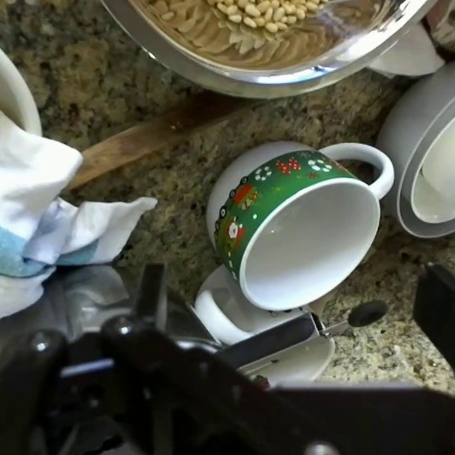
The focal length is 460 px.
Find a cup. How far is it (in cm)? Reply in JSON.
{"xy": [282, 248], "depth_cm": 39.3}
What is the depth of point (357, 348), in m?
0.471
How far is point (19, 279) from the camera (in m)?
0.238
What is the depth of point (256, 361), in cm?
25.6
